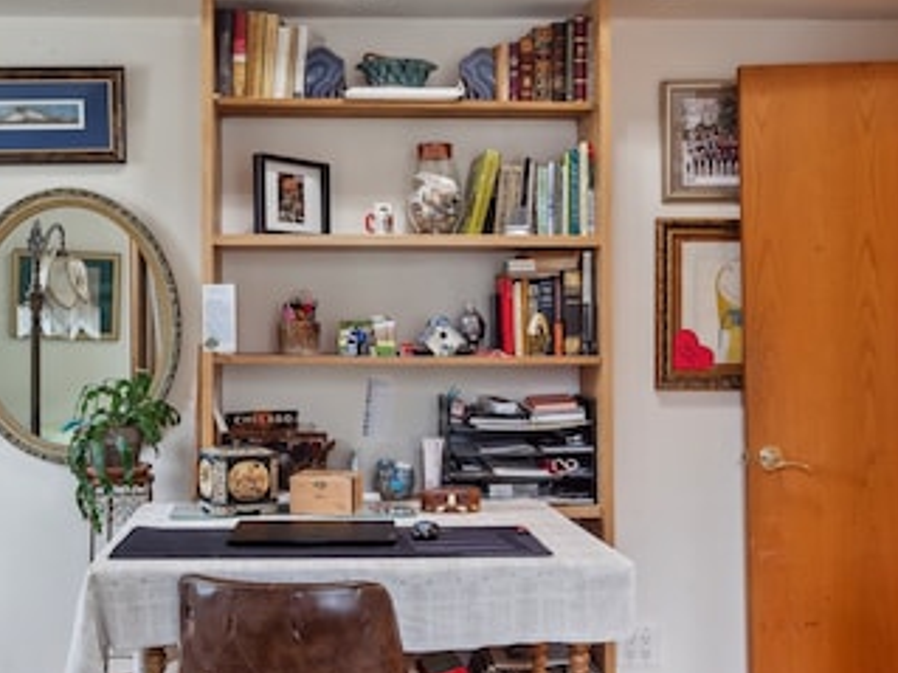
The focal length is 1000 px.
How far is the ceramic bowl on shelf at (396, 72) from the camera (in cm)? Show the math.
Endpoints: (355, 66), (432, 74)
Real span ≈ 22.8 cm
Apparent span = √((432 - 355)² + (74 - 66)²) = 77 px
Distance = focal length · real span / apparent span = 1000 · 22.8 / 77 = 296.1 cm
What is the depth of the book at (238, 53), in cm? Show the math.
Endpoints: (240, 9), (238, 97)
Real span ≈ 25.4 cm
Apparent span = √((240 - 238)² + (97 - 9)²) = 88 px
Distance = focal length · real span / apparent span = 1000 · 25.4 / 88 = 288.6 cm
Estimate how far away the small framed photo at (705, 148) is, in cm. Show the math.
Endpoints: (697, 80), (699, 202)
Real span ≈ 38.2 cm
Apparent span = √((699 - 697)² + (202 - 80)²) = 122 px
Distance = focal length · real span / apparent span = 1000 · 38.2 / 122 = 313.1 cm
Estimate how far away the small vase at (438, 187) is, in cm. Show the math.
Endpoints: (434, 140), (434, 234)
Real span ≈ 27.9 cm
Apparent span = 234 - 140 = 94 px
Distance = focal length · real span / apparent span = 1000 · 27.9 / 94 = 296.8 cm
